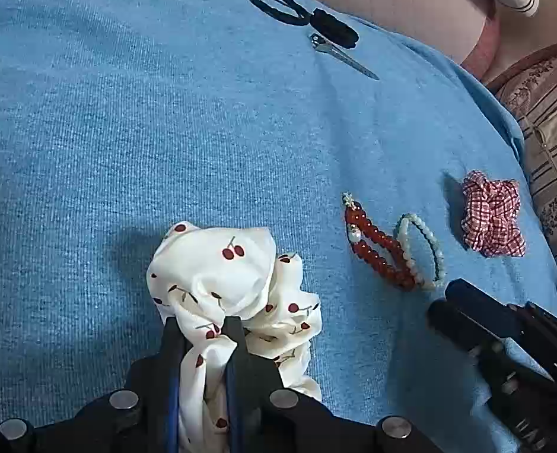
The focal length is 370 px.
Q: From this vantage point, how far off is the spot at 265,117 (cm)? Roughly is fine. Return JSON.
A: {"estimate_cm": 20}
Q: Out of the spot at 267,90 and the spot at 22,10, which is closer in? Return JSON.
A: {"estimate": "spot at 22,10"}
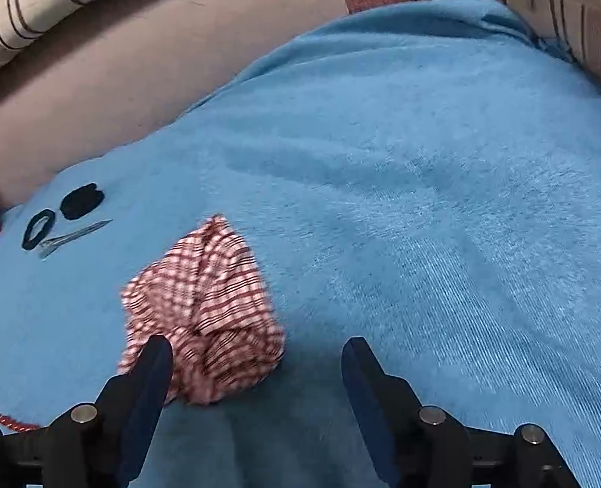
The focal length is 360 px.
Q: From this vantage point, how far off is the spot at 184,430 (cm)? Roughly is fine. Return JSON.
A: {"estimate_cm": 15}
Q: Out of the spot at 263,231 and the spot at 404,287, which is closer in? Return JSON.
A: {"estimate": "spot at 404,287"}
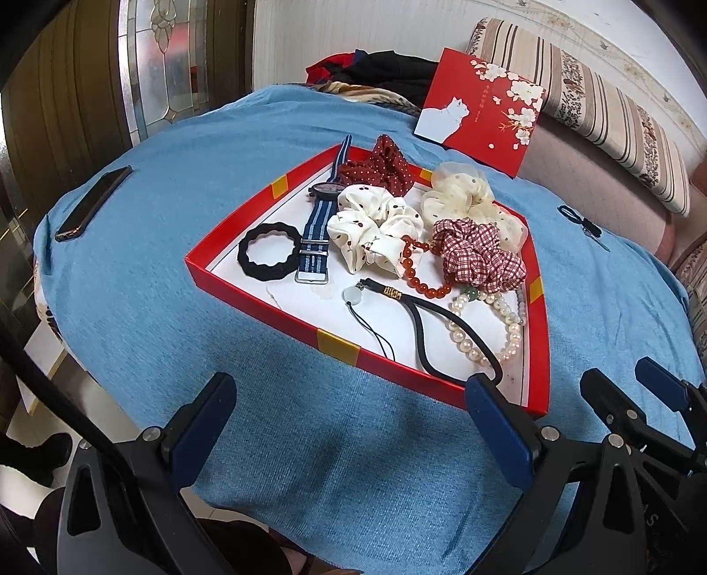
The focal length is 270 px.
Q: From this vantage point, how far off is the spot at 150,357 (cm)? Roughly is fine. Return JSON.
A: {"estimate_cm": 15}
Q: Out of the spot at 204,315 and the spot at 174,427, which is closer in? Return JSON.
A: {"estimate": "spot at 174,427"}
